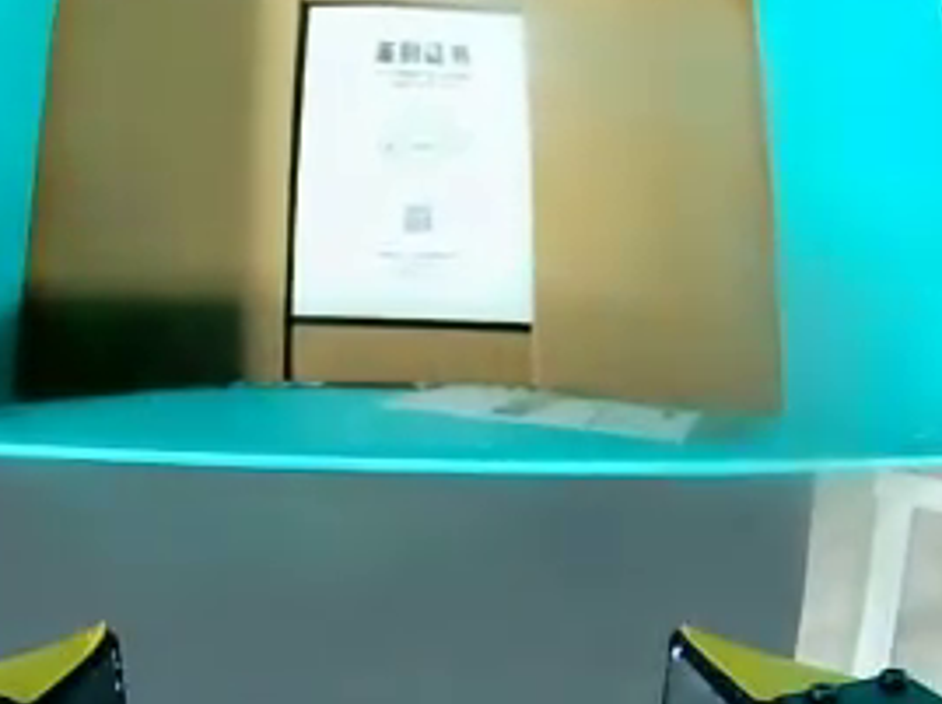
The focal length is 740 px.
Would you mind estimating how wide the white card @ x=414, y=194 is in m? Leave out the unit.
0.113

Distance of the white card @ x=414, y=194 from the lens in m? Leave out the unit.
0.347

